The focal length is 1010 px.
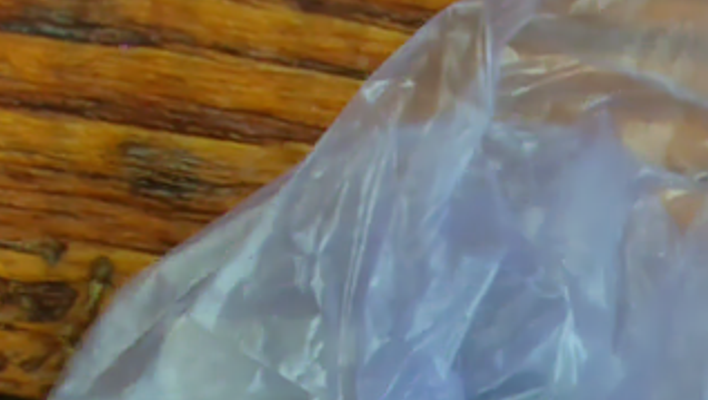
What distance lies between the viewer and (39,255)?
367 millimetres

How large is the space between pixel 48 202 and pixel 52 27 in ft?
0.20

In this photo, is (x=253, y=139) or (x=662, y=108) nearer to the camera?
(x=662, y=108)

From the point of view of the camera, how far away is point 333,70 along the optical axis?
0.37 m

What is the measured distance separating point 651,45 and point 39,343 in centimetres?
23.1

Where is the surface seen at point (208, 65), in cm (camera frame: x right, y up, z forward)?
(-5.1, 4.7, 37.0)

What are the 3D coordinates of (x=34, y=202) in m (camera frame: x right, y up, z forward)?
(-0.111, -0.001, 0.369)

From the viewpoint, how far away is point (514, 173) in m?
0.29

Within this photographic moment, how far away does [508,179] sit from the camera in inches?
11.42

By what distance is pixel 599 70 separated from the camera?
0.31m

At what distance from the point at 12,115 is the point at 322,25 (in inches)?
4.42

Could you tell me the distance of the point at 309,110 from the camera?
36.8cm

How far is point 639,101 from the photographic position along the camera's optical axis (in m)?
0.31

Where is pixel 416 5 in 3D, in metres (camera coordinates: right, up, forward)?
(0.023, 0.070, 0.369)

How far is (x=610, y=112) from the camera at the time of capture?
305 millimetres

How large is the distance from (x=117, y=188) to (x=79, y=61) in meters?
0.05

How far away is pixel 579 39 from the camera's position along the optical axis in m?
0.32

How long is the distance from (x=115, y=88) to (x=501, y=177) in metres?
0.15

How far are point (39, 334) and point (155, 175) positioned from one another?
6.8 cm
